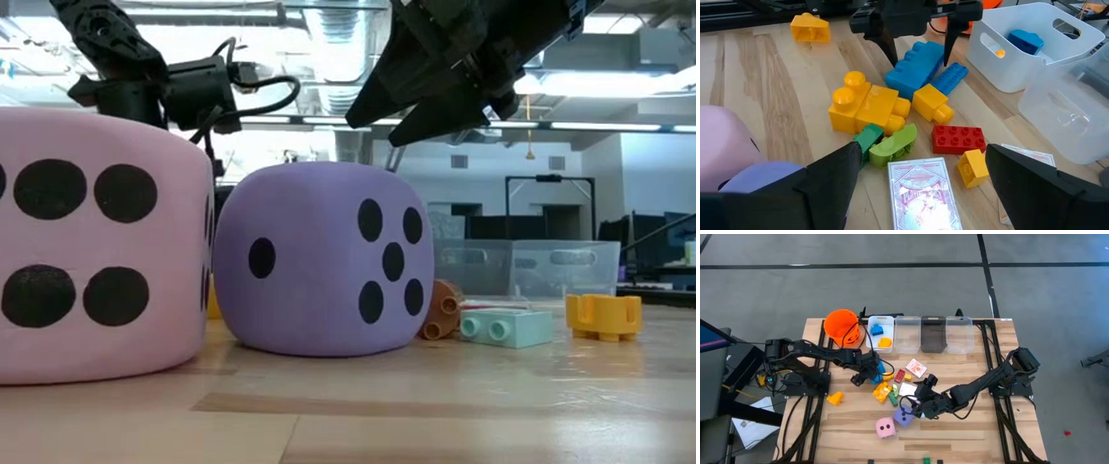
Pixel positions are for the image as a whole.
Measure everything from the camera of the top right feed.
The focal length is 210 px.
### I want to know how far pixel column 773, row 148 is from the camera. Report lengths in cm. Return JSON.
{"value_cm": 24.7}

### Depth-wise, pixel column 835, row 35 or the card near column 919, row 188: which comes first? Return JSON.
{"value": "card near column 919, row 188"}

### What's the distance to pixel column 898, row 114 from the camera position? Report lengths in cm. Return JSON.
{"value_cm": 27.4}

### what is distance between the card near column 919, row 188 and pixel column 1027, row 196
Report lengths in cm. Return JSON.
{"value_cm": 15.2}

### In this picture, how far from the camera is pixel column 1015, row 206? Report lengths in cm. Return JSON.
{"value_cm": 8.3}

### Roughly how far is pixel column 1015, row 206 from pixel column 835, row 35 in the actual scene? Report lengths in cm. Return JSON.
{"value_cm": 42.2}

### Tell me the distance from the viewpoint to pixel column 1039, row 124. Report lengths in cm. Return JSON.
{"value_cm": 30.6}

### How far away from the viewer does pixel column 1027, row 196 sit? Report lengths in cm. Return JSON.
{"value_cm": 7.6}

